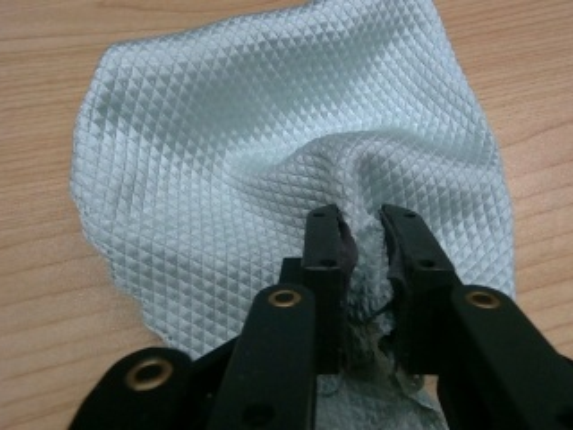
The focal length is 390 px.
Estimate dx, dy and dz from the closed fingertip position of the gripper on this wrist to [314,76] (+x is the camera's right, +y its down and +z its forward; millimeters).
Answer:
(-12, -48, 3)

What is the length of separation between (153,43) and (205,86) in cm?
1.7

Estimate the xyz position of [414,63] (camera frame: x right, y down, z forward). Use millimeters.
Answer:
(40, -47, 117)

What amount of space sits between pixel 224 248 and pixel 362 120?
0.057 metres

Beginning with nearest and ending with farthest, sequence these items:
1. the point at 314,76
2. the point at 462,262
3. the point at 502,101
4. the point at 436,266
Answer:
the point at 436,266
the point at 462,262
the point at 314,76
the point at 502,101

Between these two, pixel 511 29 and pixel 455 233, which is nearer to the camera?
pixel 455 233

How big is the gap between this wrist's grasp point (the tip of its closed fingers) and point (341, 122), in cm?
3.5

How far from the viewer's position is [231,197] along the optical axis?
107 millimetres

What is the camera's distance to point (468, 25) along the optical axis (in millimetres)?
149

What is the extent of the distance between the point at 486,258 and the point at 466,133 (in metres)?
0.038

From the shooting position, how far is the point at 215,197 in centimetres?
10.7

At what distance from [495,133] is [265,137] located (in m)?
0.080

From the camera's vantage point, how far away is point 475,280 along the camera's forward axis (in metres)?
0.091

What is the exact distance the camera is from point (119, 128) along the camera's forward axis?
105 mm

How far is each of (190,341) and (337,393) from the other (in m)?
0.036

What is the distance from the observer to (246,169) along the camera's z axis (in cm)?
11.1

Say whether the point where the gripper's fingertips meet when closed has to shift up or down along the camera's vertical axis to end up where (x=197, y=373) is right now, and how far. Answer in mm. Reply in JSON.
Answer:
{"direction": "down", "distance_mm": 18}

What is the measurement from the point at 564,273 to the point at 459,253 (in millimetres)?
43

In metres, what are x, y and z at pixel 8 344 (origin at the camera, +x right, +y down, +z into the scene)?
(-0.075, 0.035, 0.111)

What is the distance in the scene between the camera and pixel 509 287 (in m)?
0.094

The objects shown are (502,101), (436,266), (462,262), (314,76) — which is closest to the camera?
(436,266)

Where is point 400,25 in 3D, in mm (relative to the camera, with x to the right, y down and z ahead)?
(35, -58, 116)

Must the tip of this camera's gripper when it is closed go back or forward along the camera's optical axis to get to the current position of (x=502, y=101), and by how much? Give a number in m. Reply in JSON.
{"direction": "forward", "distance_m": 0.023}

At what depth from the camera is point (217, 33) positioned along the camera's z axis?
106 millimetres

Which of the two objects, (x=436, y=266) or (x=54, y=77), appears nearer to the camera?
(x=436, y=266)

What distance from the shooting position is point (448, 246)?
0.094 meters

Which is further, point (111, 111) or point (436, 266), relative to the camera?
point (111, 111)
